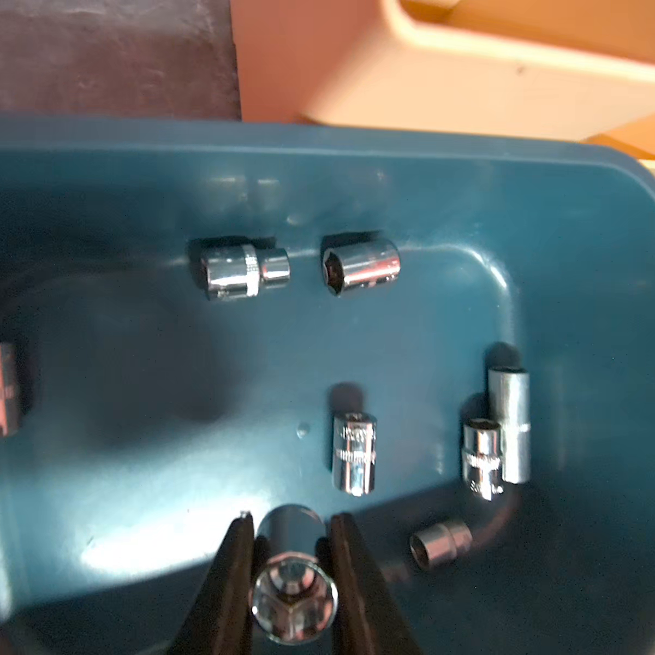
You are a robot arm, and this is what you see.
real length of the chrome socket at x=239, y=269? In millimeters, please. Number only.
30

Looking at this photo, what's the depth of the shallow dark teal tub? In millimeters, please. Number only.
90

